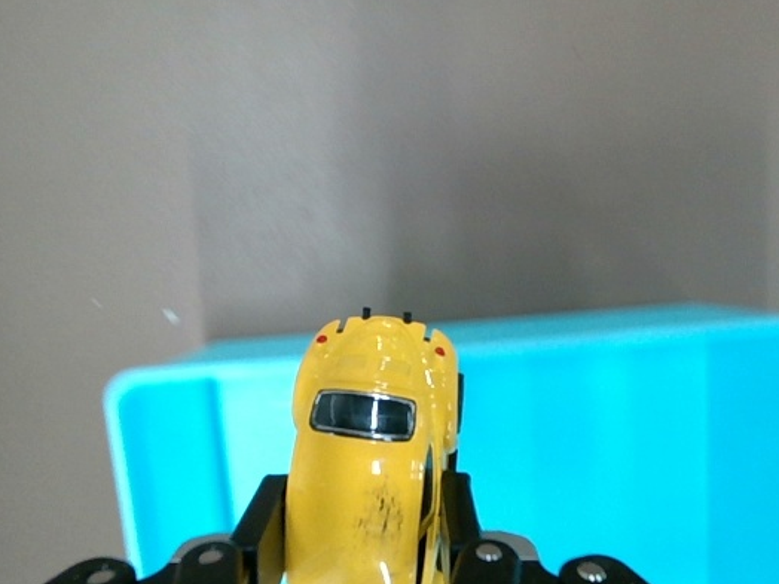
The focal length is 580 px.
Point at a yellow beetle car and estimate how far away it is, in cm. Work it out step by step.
Pixel: (376, 381)
Edges: (290, 471), (440, 482)
Span in pixels = sqrt((440 - 290)**2 + (482 - 471)**2) = 150 px
True span ~ 3.8 cm
Distance = focal length * true span / span in pixels = 580 * 3.8 / 150 = 14.7 cm
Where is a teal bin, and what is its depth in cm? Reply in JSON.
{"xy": [674, 440], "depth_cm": 35.0}
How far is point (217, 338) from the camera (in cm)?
33.0
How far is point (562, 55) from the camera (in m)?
0.32
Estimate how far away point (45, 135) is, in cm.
31.3
